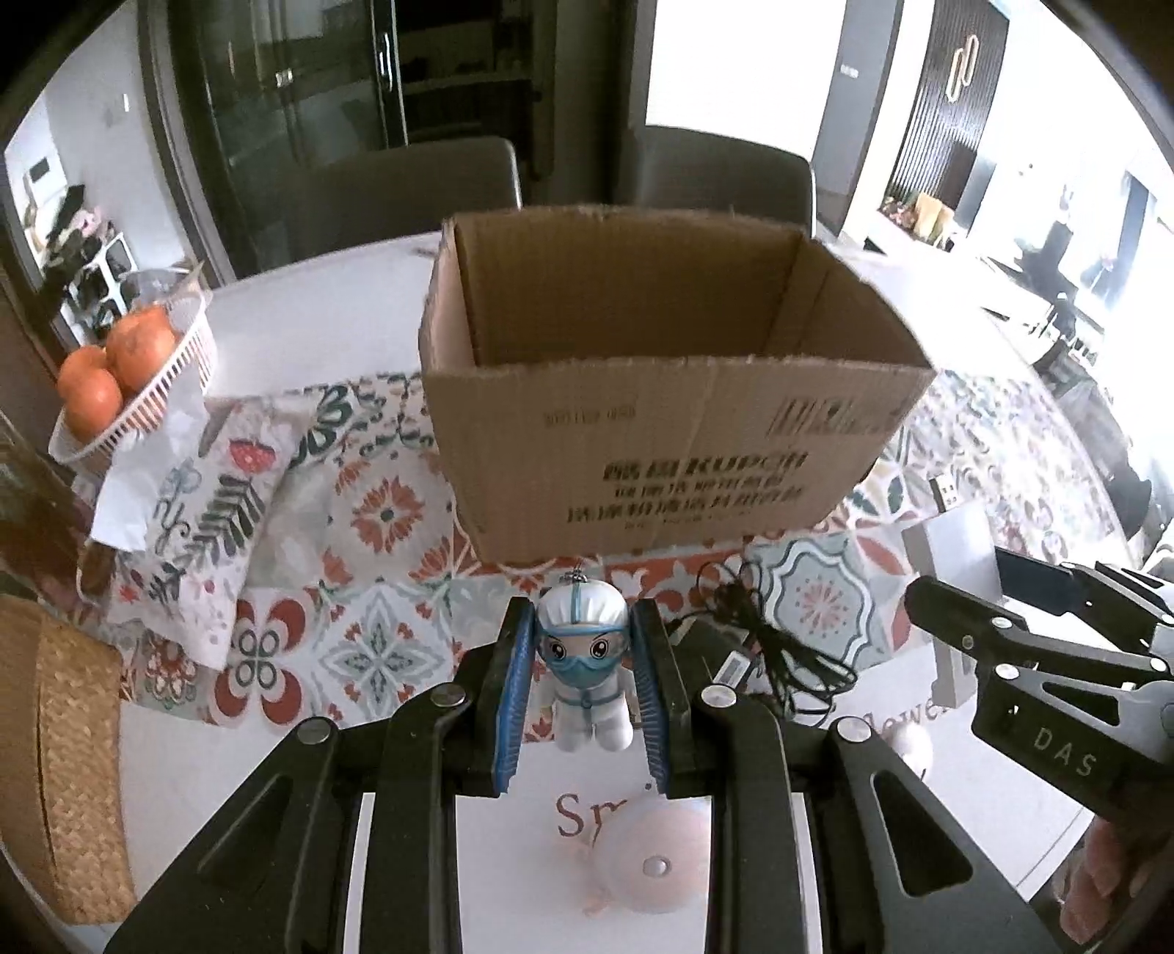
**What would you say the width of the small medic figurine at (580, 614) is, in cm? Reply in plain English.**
For the small medic figurine at (580, 614), the width is 2.0 cm.

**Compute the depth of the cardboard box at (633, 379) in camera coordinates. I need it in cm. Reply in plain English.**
The cardboard box at (633, 379) is at a depth of 14.8 cm.

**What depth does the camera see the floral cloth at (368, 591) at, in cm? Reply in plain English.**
The camera sees the floral cloth at (368, 591) at a depth of 25.6 cm.

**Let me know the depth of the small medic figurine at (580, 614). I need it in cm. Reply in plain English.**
From where the picture was taken, the small medic figurine at (580, 614) is about 11.0 cm away.

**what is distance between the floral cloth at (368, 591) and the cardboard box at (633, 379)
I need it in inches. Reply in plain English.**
Measured in 3D, the distance from the floral cloth at (368, 591) to the cardboard box at (633, 379) is 8.2 in.

